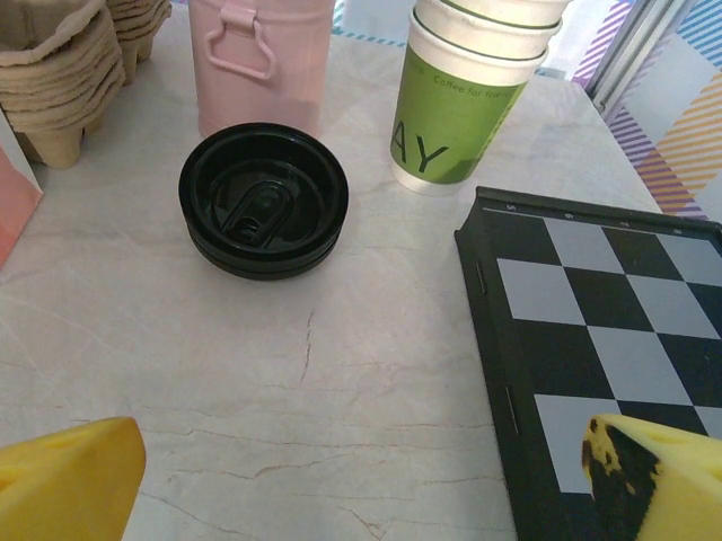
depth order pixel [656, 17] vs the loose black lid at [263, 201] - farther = pixel [656, 17]
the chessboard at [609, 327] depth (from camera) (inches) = 8.9
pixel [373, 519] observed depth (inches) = 7.3
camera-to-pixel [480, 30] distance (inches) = 9.2
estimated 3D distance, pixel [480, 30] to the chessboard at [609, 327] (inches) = 6.7
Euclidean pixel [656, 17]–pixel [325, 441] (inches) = 22.6
